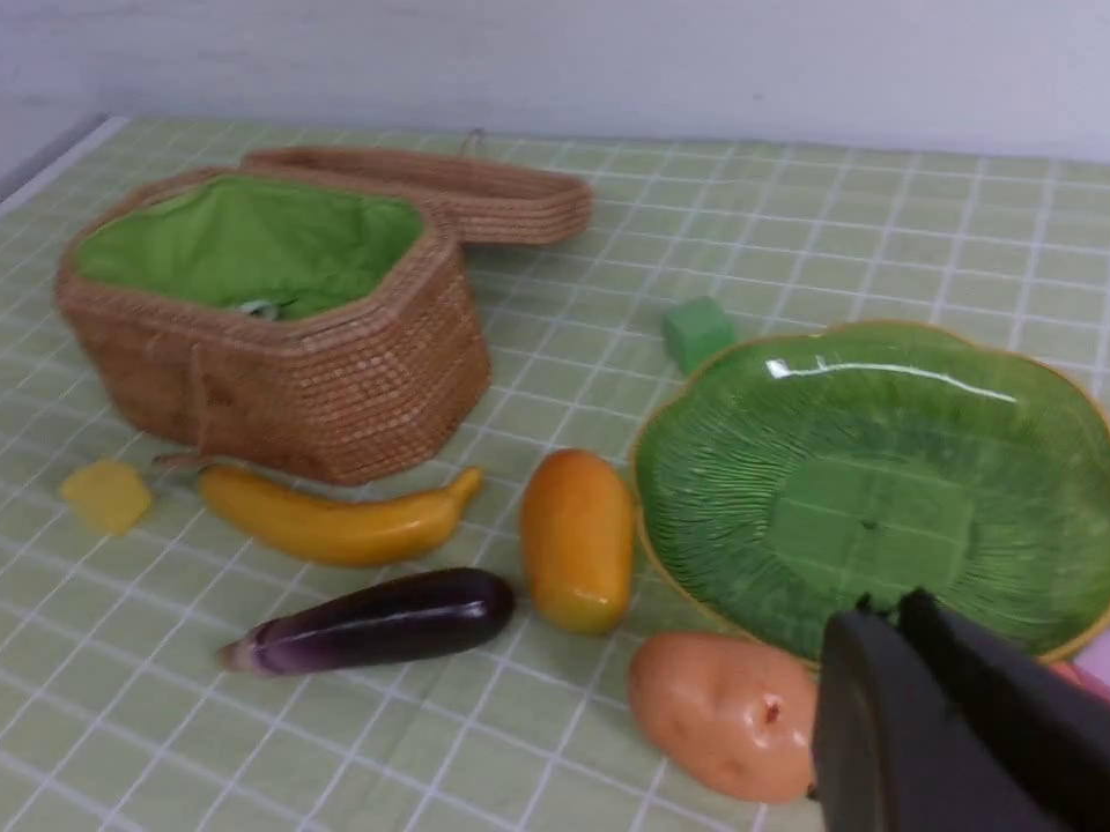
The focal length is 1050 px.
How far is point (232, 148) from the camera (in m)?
1.091
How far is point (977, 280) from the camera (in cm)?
70.1
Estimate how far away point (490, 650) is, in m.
0.559
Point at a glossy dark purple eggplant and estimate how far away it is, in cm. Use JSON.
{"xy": [423, 616], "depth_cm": 52.7}
